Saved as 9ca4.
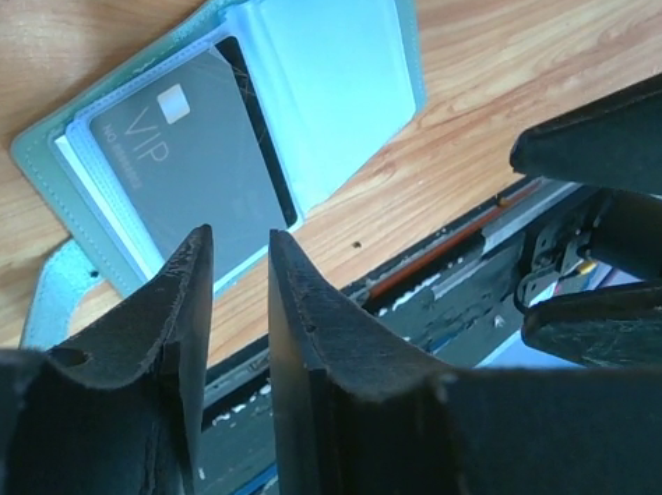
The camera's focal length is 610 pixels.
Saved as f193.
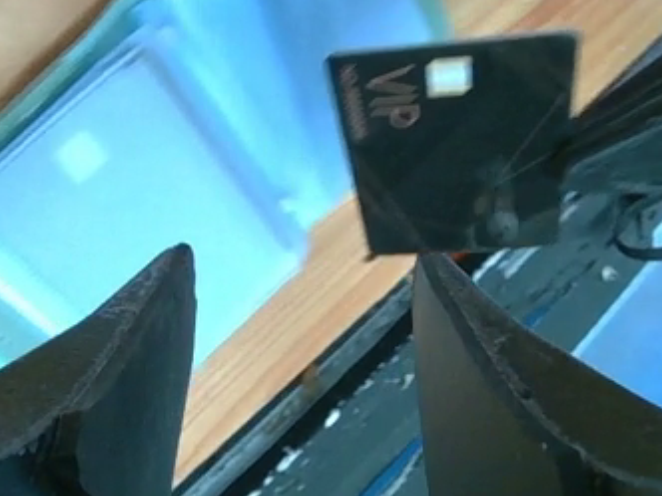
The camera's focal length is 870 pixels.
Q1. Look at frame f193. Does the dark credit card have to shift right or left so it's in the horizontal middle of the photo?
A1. left

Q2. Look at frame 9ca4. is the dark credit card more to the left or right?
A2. left

